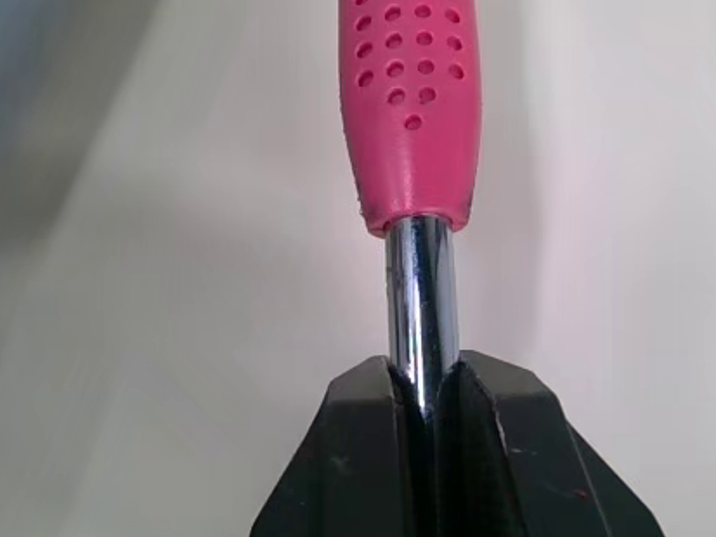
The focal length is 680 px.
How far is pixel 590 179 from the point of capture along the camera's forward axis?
0.474 ft

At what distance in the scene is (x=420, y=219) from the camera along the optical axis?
102mm

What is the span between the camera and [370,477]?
0.209 feet

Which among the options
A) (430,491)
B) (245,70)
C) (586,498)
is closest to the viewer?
(586,498)

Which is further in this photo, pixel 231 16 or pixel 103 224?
pixel 231 16

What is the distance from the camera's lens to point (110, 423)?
11.4cm

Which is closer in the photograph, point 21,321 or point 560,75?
point 21,321

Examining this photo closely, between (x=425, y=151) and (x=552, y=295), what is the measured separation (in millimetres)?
46

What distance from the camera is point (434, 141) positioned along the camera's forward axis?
104 millimetres

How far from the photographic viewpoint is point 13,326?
0.381ft

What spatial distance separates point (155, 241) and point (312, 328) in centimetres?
3.3

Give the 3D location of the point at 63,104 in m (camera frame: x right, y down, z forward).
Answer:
(-0.056, -0.031, 0.132)

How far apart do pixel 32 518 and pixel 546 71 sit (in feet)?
0.45

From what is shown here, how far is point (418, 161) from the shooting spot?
103 millimetres

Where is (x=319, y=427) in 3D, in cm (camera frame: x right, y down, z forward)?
(-0.4, 1.7, 7.2)

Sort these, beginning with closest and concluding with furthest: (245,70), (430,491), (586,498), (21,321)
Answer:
(586,498) < (430,491) < (21,321) < (245,70)

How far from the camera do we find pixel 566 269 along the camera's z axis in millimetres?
135

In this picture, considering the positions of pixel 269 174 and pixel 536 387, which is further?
pixel 269 174

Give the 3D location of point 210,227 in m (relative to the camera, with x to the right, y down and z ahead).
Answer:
(-0.027, -0.008, 0.129)

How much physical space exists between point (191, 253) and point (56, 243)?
0.02m

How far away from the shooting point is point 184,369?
0.12 metres
